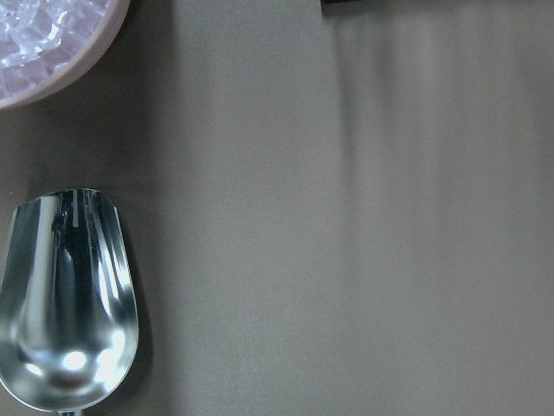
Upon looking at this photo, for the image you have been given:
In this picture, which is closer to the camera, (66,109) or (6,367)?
(6,367)

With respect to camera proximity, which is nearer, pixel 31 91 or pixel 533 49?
pixel 31 91

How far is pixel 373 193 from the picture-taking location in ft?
1.160

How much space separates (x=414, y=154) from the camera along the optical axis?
1.158 ft

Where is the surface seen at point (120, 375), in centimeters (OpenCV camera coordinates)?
(-10.7, 11.4, 31.9)

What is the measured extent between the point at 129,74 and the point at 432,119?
0.736 feet

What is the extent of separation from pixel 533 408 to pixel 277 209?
25.9 cm

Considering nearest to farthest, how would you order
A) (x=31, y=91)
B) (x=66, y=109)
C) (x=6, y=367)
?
1. (x=31, y=91)
2. (x=6, y=367)
3. (x=66, y=109)

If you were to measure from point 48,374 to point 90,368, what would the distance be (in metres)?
0.027

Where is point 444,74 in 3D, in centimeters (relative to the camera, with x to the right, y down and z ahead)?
(12.4, -9.9, 35.0)

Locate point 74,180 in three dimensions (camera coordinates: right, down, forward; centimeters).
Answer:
(-14.7, -2.0, 34.0)

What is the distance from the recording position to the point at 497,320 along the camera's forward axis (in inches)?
14.44

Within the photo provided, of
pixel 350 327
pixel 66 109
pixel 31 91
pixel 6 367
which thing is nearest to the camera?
pixel 31 91

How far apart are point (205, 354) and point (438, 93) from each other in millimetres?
263

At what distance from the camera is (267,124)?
1.133ft

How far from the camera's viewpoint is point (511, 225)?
36.2cm

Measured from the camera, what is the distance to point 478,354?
368mm

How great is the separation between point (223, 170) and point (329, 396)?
0.192m

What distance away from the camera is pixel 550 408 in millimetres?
375

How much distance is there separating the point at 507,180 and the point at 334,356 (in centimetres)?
18.8

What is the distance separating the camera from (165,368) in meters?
0.355

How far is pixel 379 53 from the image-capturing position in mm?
346
